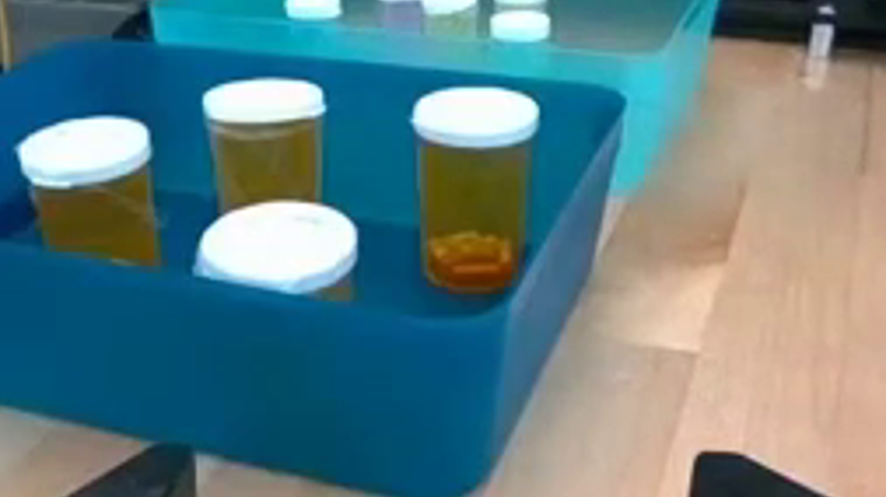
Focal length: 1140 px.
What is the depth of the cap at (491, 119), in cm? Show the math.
Actual size ≈ 4.4 cm
Edges: (414, 119), (537, 119)
Size in the image = 537 − 414 = 123 px
Depth = focal length × actual size / size in the image = 1140 × 4.4 / 123 = 40.8 cm
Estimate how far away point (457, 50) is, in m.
0.490
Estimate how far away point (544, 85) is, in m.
0.440
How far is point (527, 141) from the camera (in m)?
0.408
